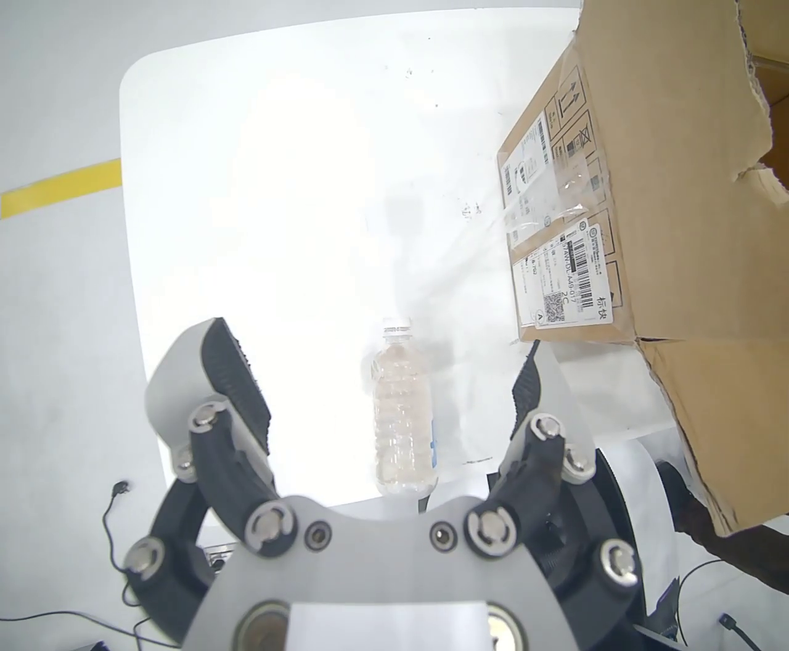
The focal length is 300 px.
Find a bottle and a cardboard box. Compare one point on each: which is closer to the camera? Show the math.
Bottle: pixel (401, 394), depth ≈ 28.9 cm
Cardboard box: pixel (658, 102), depth ≈ 14.2 cm
Depths: 14.2 < 28.9
Answer: cardboard box
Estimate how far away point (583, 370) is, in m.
0.358
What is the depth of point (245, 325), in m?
0.339
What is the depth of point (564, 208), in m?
0.245
